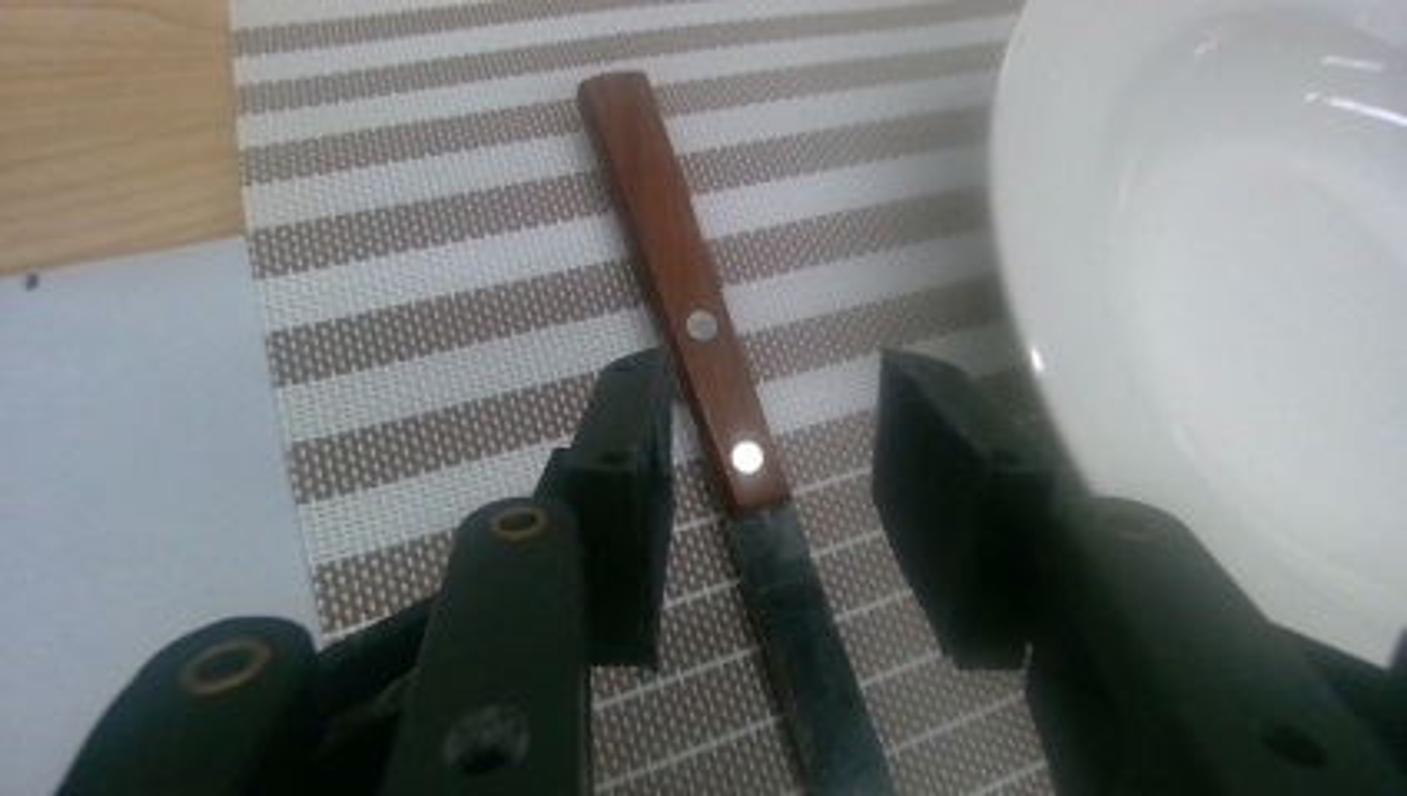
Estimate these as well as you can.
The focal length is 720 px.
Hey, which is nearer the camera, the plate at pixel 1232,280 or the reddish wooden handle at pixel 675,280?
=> reddish wooden handle
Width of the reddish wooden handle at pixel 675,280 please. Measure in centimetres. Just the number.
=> 1.4
